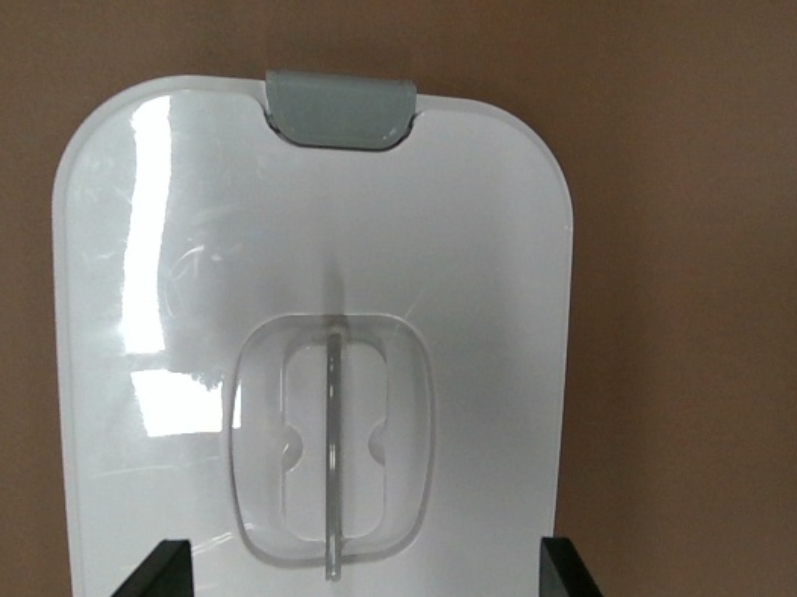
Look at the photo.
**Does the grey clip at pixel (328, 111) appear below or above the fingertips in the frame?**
above

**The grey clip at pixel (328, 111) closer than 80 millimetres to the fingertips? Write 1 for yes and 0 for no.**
0

